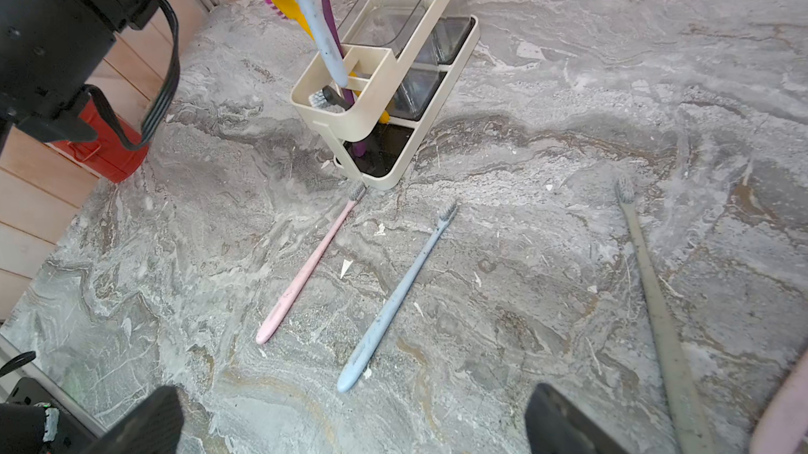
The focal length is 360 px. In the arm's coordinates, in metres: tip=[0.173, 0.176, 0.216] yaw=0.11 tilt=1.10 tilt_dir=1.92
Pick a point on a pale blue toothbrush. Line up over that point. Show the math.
Pale blue toothbrush: at (390, 309)
Going straight down, the gripper lands at: (481, 439)
Gap right in the image ~ -0.061 m
Gap up in the image ~ 0.091 m
Image right, in the arm's axes = (cos(yaw), sin(yaw)) = (cos(0.11), sin(0.11)) = (0.994, 0.110)
Image up, in the arm's axes = (-sin(yaw), cos(yaw)) = (-0.110, 0.994)
Move = gap right * image right + gap up * image up = -0.061 * (0.994, 0.110) + 0.091 * (-0.110, 0.994) = (-0.071, 0.084) m
Target = tip + move = (0.173, 0.176) + (-0.071, 0.084) = (0.102, 0.260) m
Length of the move = sqrt((-0.071)**2 + 0.084**2) = 0.110 m
Already lined up (within 0.02 m)? 0.110 >= 0.02, so no
